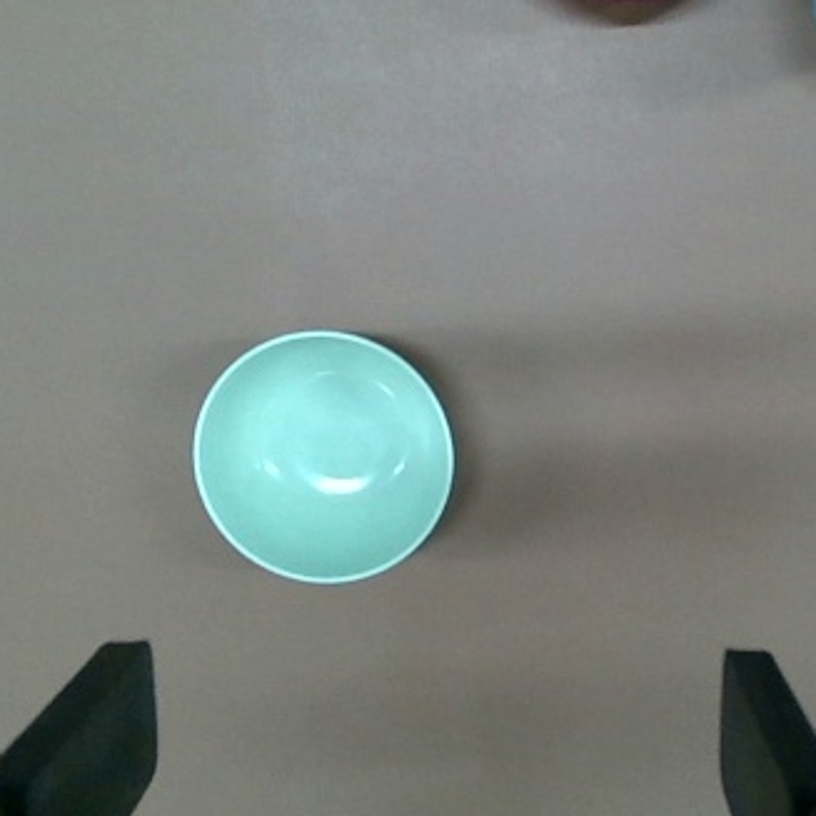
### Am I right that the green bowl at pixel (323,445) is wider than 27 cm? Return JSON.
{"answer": false}

